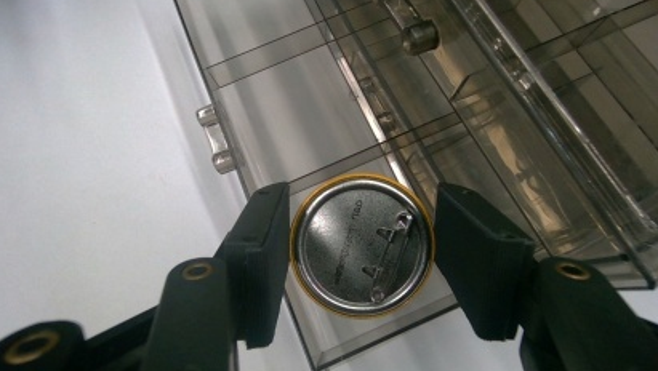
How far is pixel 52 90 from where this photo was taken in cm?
21.4

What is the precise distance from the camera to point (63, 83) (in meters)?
0.215

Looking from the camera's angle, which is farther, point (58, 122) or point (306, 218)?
point (58, 122)

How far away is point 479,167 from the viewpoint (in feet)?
0.669

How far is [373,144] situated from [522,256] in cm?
15.0

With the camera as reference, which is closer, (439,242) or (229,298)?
(229,298)

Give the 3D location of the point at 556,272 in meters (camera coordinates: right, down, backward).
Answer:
(0.042, 0.016, -0.064)

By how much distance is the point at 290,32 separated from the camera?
235 millimetres

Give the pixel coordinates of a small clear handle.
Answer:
[212,139]

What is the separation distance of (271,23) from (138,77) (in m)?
0.093

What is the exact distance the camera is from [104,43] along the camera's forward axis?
0.226 meters

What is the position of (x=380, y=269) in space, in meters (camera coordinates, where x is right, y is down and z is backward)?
(0.013, 0.021, -0.085)

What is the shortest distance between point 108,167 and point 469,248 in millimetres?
202

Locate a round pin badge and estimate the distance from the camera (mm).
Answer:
(362, 245), 86 mm

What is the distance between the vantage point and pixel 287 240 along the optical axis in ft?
0.298

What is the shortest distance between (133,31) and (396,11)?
0.185m

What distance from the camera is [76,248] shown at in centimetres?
18.5

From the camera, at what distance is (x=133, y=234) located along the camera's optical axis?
0.619 feet

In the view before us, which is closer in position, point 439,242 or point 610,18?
point 439,242
